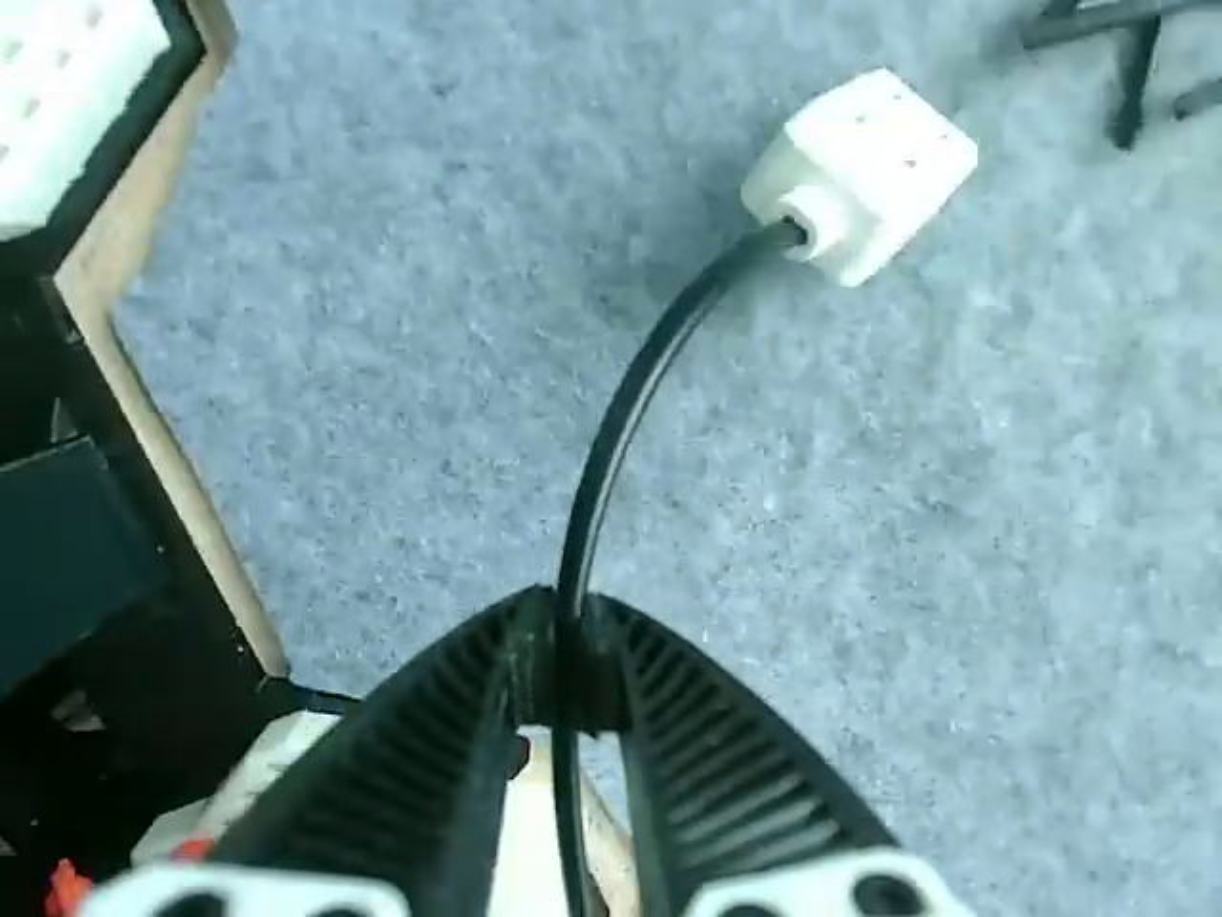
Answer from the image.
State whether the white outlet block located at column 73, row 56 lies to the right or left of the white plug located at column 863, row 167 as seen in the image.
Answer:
Left
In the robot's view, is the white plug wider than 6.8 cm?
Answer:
No
